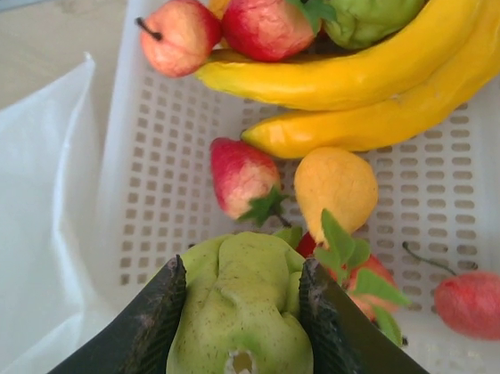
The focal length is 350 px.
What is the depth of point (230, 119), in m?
0.31
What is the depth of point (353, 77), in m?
0.21
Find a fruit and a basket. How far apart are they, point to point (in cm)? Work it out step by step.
Fruit: pixel (181, 34), depth ≈ 22.0 cm
Basket: pixel (452, 182), depth ≈ 22.9 cm
Gap across the image ≈ 20.0 cm
Depth gap = 22.9 - 22.0 = 0.9 cm
Straight-line distance = √(gap across the image² + depth gap²) = √(20.0² + 0.9²) = 20.0 cm
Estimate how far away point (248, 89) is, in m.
0.23
